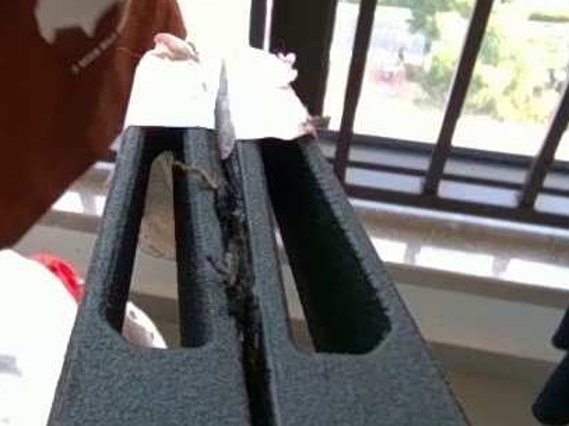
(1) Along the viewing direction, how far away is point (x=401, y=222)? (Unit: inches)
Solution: 54 inches
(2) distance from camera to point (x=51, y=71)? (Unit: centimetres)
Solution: 54 centimetres
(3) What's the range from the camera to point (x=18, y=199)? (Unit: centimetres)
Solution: 57 centimetres
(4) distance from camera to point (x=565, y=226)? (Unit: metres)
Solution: 1.34 metres
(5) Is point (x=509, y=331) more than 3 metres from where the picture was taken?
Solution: no
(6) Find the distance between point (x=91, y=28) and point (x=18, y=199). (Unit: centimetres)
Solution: 12 centimetres
